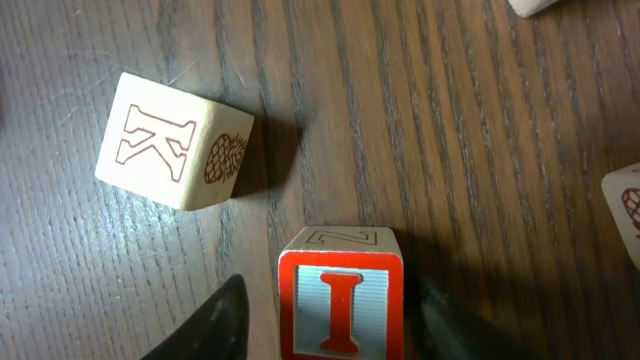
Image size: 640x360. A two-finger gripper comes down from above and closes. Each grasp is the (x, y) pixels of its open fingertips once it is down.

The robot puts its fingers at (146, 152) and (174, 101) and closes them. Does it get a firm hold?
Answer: No

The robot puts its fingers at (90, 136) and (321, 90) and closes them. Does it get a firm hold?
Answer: Yes

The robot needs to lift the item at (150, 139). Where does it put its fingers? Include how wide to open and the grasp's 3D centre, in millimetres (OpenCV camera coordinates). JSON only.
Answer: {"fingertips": [[166, 241], [232, 43]], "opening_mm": 68, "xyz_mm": [-39, -11, 105]}

